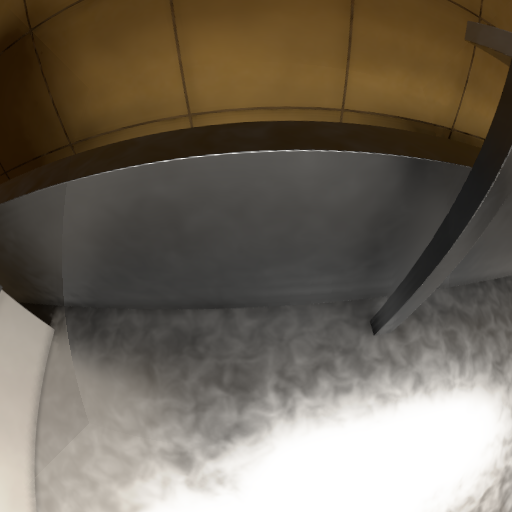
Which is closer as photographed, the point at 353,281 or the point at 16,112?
the point at 353,281

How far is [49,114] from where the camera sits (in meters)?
0.73

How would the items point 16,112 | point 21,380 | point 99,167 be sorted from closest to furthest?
1. point 99,167
2. point 21,380
3. point 16,112

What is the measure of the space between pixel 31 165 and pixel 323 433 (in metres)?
1.72

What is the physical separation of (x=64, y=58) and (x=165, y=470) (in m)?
1.40

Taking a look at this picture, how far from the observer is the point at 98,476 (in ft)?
1.03

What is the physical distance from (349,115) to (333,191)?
2.678 ft

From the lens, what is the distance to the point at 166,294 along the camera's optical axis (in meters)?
0.53

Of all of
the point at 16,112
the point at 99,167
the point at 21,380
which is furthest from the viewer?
the point at 16,112

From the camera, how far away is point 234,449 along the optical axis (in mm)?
385

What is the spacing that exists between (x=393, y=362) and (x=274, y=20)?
1100mm

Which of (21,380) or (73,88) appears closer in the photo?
(21,380)

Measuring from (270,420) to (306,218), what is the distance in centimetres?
39.6

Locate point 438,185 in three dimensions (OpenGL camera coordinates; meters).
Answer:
(0.283, 0.109, -0.299)

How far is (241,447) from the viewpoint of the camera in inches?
15.27

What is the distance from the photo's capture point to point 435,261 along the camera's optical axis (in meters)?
0.30

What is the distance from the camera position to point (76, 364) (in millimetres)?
485

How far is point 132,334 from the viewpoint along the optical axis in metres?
0.55

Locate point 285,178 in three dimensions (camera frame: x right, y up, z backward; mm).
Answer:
(37, 98, -300)

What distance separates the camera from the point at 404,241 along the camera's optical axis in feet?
1.33

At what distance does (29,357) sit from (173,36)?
1114 mm

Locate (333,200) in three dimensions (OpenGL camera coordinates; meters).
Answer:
(0.109, 0.078, -0.330)

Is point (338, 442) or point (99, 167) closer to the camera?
point (99, 167)
